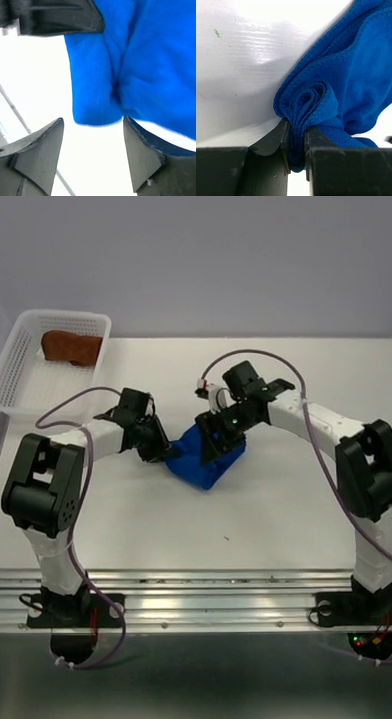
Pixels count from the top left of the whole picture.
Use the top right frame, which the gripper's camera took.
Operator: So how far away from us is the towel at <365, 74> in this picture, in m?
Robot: That's 0.162 metres.
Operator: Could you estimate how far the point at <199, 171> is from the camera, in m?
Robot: Looks like 0.031 metres.
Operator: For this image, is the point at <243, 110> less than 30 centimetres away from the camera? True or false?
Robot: true
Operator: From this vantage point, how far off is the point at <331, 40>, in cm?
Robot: Looks like 13.5 centimetres.
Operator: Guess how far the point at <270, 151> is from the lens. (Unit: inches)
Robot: Roughly 2.7 inches from the viewpoint.
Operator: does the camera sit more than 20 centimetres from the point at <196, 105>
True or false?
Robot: false
